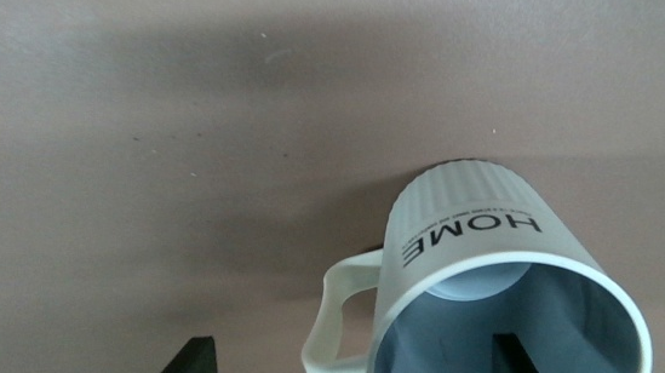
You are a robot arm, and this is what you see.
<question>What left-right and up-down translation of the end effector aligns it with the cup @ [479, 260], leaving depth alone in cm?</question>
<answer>right 4 cm and up 4 cm</answer>
